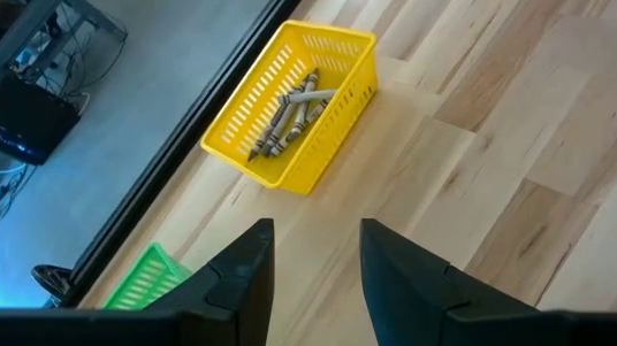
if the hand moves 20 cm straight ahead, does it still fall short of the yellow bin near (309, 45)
Yep.

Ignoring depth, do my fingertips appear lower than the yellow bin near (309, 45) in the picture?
Yep.

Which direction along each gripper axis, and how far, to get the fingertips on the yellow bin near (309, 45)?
1.1 cm right, 4.9 cm up and 29.8 cm forward.

